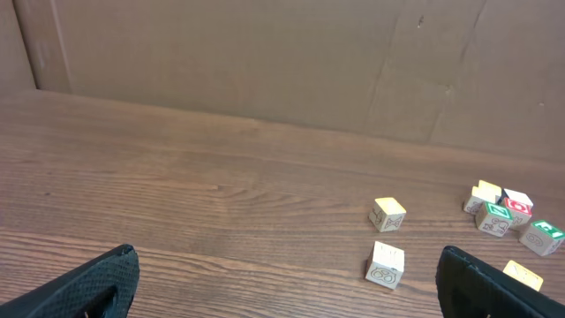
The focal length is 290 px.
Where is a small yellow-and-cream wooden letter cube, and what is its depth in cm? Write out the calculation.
Pixel: (385, 263)
Opposite edges: (378, 284), (393, 247)
Size in the image = √((393 - 378)² + (284 - 247)²) = 40 px
Physical size ≈ 4.0 cm
Depth = focal length · physical size / size in the image = 290 · 4.0 / 40 = 29.0 cm
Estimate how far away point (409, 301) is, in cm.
28.2
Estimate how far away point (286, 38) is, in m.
0.546
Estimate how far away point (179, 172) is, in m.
0.417
